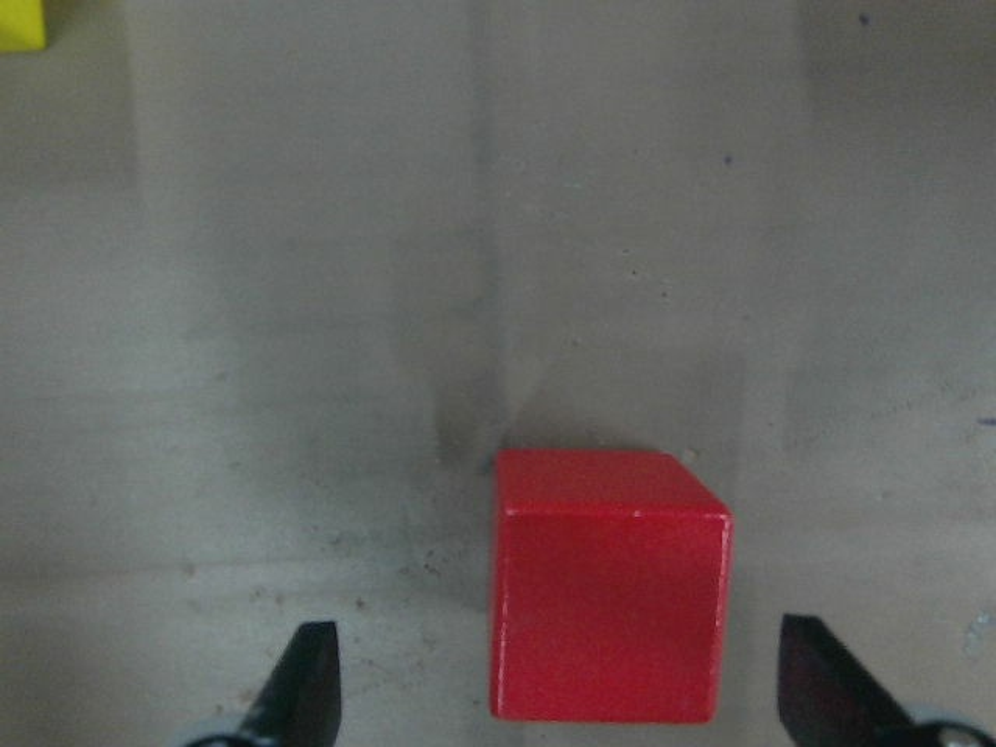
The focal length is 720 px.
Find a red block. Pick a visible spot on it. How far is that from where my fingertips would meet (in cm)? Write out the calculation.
Where the fingertips would meet: at (554, 634), depth ≈ 16.0 cm
Red block: at (613, 540), depth ≈ 14.8 cm
Ahead = object depth - fingertip depth = 14.8 - 16.0 = -1.2 cm
Right of the fingertips ≈ 1.1 cm
Down from the fingertips ≈ -2.3 cm
Straight-line distance = sqrt(ahead^2 + right^2 + down^2) = sqrt((-1.2)^2 + 1.1^2 + (-2.3)^2) = 2.8 cm
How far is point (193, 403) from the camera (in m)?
0.189
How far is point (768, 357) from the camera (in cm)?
19.1
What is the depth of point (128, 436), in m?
0.190
